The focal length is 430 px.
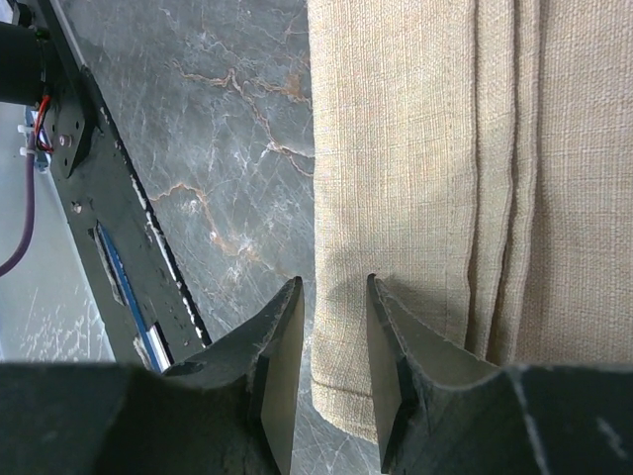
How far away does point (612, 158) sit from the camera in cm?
10.2

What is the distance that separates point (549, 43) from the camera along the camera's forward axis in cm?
10.9

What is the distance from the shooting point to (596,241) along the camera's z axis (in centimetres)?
10.6

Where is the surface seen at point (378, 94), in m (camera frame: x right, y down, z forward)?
(0.021, -0.048, 0.144)

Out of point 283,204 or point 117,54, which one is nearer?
point 283,204

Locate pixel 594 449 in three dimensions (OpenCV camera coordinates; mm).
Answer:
(20, 15, 29)

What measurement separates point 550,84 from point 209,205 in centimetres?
17.5

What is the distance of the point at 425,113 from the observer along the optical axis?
13.4 centimetres

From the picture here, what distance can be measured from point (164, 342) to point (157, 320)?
0.052ft

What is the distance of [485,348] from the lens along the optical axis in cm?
12.5

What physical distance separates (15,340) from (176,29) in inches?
19.20

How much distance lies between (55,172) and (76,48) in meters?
0.109

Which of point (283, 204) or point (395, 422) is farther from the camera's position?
point (283, 204)

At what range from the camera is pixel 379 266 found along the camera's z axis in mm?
150

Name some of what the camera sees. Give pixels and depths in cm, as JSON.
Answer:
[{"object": "black base rail", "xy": [110, 247], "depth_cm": 32.3}]

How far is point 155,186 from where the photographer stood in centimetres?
27.6

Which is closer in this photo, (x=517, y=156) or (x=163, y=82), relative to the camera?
(x=517, y=156)

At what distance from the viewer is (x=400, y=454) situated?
0.220ft
